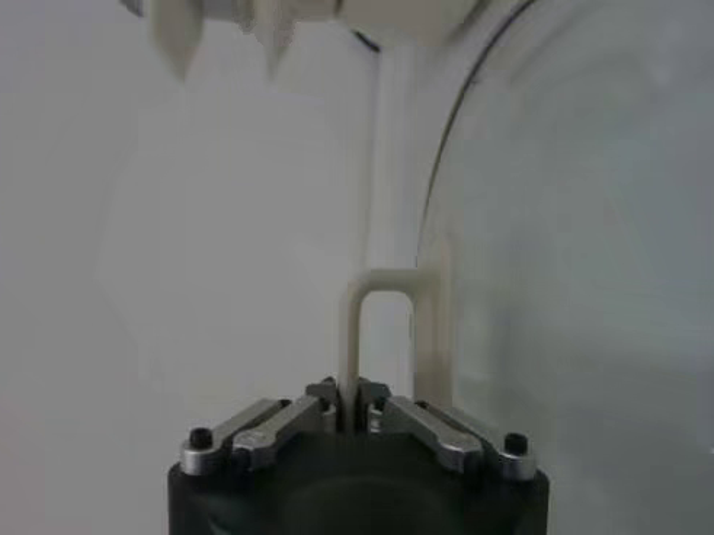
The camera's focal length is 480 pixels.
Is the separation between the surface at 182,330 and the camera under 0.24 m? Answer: Nope
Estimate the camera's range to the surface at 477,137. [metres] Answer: 0.298
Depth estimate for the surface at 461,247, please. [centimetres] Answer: 31.0
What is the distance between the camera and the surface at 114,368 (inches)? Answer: 20.7
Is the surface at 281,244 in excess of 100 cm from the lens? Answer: Nope
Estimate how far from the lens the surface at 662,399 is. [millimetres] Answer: 156
